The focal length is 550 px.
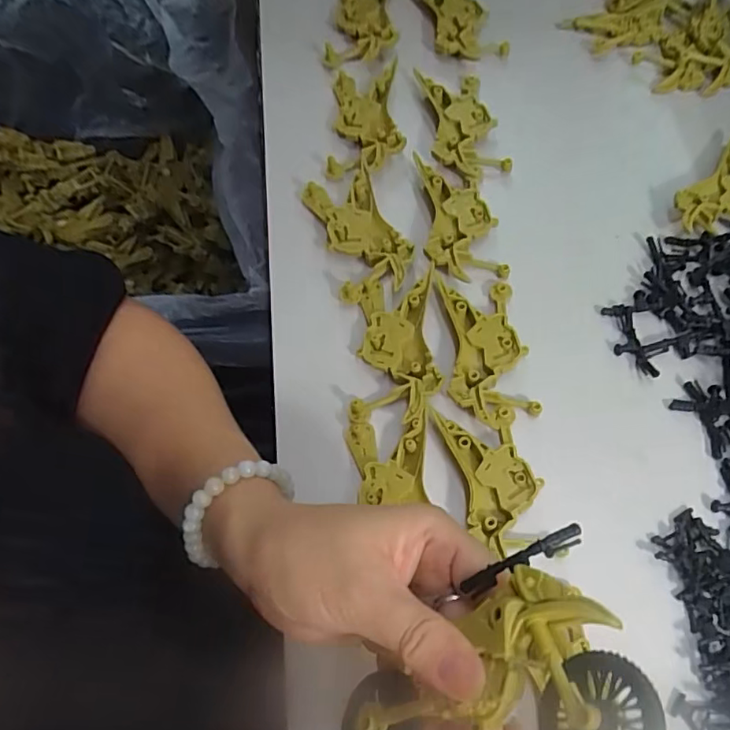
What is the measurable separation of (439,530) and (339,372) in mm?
159

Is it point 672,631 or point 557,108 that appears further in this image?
point 557,108

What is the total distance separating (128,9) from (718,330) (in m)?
0.718

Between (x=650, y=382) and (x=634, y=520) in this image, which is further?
(x=650, y=382)

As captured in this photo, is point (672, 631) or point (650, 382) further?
point (650, 382)

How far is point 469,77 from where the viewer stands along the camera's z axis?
1.489 ft

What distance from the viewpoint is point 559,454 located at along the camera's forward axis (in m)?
0.294

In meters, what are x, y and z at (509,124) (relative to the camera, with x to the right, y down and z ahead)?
(0.111, -0.169, 0.434)

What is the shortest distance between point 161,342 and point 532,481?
21.7cm

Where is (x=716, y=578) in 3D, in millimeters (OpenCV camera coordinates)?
(183, 110, 246)

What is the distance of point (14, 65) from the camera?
0.795m

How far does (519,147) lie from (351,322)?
18.3cm

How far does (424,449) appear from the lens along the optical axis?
30.3 centimetres

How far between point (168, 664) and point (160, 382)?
23.2 centimetres

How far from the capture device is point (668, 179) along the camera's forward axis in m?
0.387

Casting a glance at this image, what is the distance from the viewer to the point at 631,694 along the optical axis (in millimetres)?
133

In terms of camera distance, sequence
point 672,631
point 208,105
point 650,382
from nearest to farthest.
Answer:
1. point 672,631
2. point 650,382
3. point 208,105

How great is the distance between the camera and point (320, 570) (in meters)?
0.190

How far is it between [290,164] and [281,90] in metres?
0.077

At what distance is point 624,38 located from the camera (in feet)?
1.498

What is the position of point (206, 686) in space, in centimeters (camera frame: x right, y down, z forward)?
(-11.6, 24.1, 39.4)

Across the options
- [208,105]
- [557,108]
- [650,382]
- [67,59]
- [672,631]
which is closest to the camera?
[672,631]

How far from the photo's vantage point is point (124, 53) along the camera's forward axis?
77.1 cm
